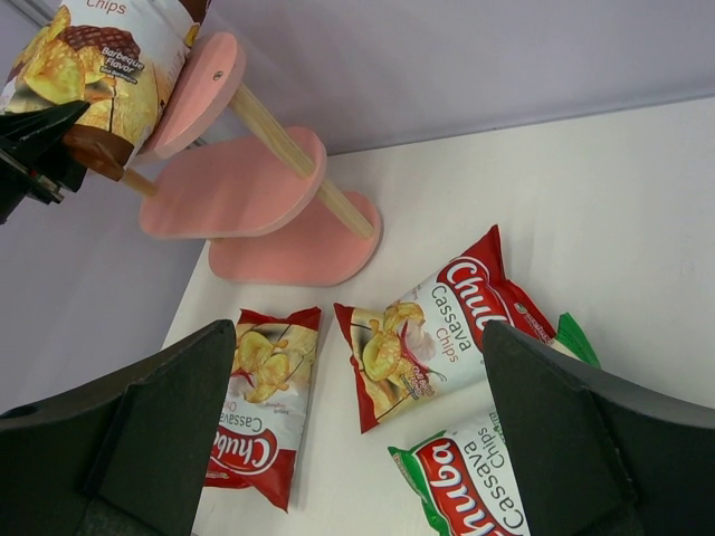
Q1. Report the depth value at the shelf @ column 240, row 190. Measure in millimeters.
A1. 643 millimeters

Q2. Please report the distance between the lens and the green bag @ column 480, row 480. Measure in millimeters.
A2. 423 millimeters

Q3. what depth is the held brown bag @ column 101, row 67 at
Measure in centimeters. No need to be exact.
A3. 43 centimeters

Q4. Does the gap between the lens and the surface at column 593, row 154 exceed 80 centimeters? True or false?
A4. false

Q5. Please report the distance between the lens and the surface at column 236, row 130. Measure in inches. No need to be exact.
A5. 36 inches

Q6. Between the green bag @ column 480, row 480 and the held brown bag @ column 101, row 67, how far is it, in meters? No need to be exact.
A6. 0.55 meters

